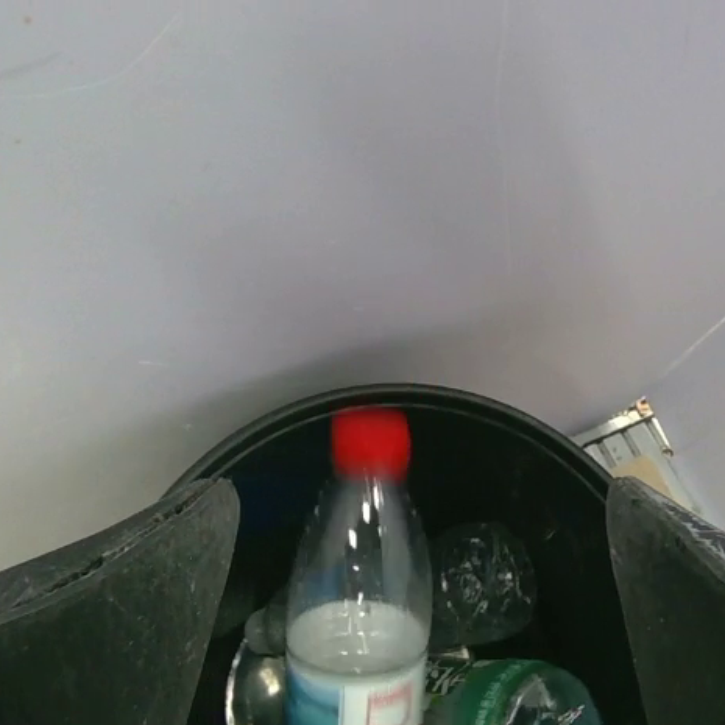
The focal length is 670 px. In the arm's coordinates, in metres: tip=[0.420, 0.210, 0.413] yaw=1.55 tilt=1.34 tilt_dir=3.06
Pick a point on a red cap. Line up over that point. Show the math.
Red cap: pixel (373, 445)
Spot straight below the gripper: (358, 593)
Gap right in the picture ≈ 0.003 m
Gap up in the picture ≈ 0.060 m
Picture right, in the arm's axes = (cos(yaw), sin(yaw)) = (cos(1.55), sin(1.55)) = (0.021, 1.000)
Picture up, in the arm's axes = (-sin(yaw), cos(yaw)) = (-1.000, 0.021)
Move = gap right * picture right + gap up * picture up = 0.003 * (0.021, 1.000) + 0.060 * (-1.000, 0.021) = (-0.060, 0.004) m
Goal = tip + move = (0.420, 0.210) + (-0.060, 0.004) = (0.360, 0.214) m
Length of the move = sqrt((-0.060)^2 + 0.004^2) = 0.060 m
Lined up already (within 0.02 m)? 0.060 >= 0.02, so no
